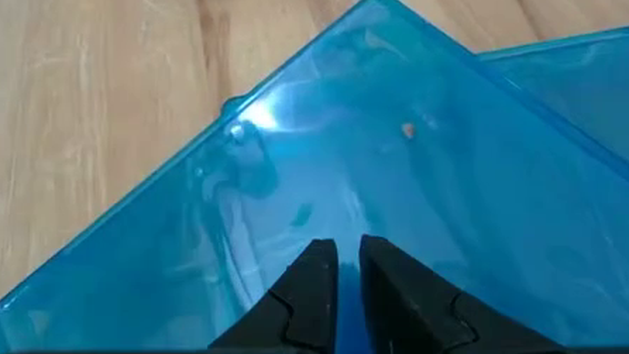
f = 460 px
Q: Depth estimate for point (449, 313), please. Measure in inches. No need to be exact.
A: approx. 3 inches
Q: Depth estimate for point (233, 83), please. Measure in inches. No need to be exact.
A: approx. 7 inches
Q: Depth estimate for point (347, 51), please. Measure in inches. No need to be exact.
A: approx. 6 inches
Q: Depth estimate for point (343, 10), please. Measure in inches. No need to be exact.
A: approx. 7 inches
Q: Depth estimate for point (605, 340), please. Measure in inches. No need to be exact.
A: approx. 4 inches
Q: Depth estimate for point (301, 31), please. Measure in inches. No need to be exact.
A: approx. 7 inches
